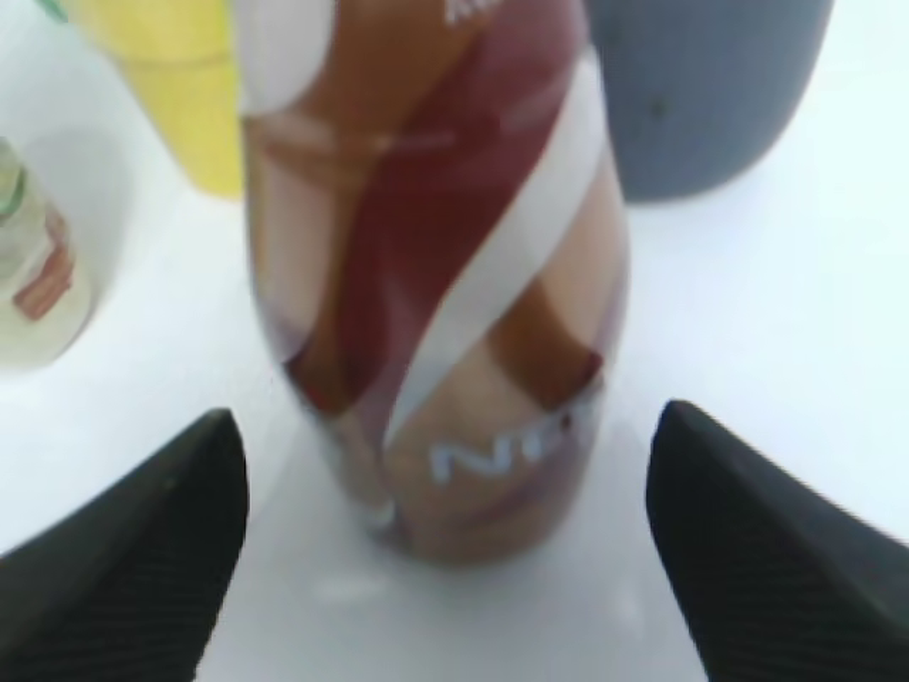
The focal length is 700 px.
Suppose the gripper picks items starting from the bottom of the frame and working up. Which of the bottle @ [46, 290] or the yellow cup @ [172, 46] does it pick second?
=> the yellow cup
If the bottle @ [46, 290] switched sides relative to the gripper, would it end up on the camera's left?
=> no
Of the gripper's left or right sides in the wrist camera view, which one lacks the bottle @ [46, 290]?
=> right
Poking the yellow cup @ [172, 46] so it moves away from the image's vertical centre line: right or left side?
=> right
